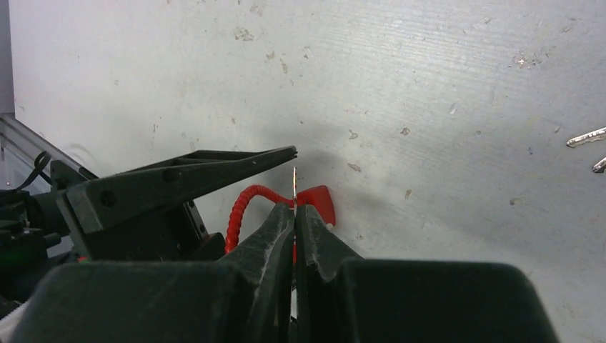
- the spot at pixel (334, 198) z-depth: 24.5 cm
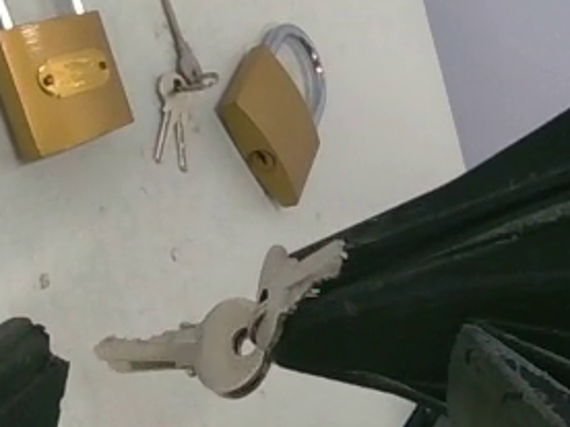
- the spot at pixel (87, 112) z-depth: 32.8 cm
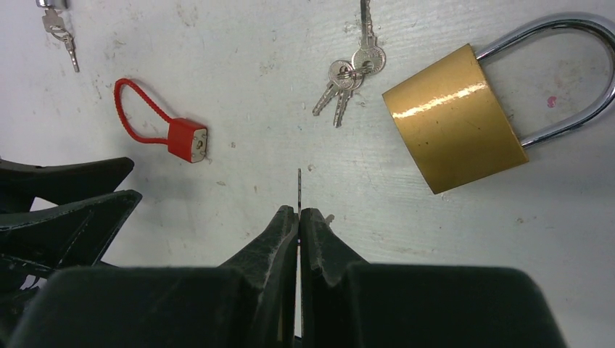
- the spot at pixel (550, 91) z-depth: 15.3 cm
